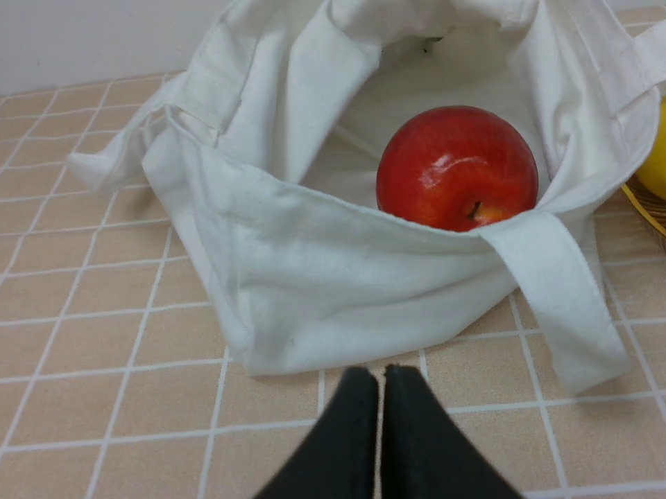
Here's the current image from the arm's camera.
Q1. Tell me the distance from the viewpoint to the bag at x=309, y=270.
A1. Roughly 23.3 centimetres

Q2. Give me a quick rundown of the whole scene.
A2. A white cloth bag lies open on a tan tiled surface with a red apple inside it. Something yellow is cut off at the right edge, and the dark gripper tips show at the bottom of the frame.

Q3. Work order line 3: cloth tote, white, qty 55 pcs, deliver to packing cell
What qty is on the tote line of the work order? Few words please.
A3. 55 pcs

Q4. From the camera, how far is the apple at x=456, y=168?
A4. Roughly 27.8 centimetres

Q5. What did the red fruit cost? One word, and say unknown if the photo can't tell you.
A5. Unknown

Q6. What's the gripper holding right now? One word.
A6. Nothing

